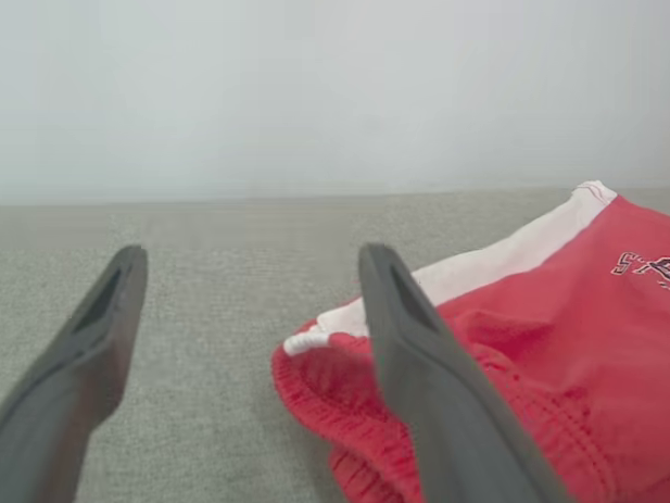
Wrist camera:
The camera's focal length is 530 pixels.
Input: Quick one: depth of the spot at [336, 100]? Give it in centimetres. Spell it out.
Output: fifty-three centimetres
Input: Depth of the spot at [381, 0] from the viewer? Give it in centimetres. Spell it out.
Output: forty-nine centimetres
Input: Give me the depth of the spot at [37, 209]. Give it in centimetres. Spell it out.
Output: thirty-two centimetres
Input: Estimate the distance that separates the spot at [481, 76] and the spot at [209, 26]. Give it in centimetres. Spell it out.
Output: twenty-nine centimetres
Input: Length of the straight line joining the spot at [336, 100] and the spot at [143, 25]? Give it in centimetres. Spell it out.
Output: twenty centimetres
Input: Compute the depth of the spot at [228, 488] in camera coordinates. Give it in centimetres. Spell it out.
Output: eighteen centimetres
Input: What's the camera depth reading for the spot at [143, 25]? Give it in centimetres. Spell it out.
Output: forty-three centimetres
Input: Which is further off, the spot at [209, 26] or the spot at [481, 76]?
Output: the spot at [481, 76]
